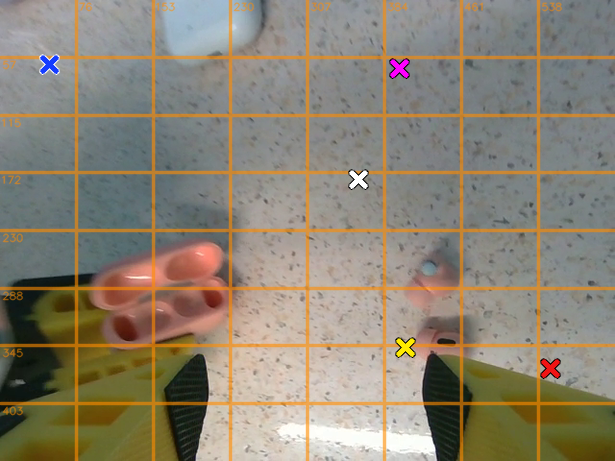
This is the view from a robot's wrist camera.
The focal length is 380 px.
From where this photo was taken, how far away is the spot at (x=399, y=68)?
170 millimeters.

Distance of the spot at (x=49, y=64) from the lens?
The depth is 283 millimeters.

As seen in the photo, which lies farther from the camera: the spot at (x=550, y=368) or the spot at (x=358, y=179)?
The farther one is the spot at (x=358, y=179).

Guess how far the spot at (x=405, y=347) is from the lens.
That's 167 millimeters.

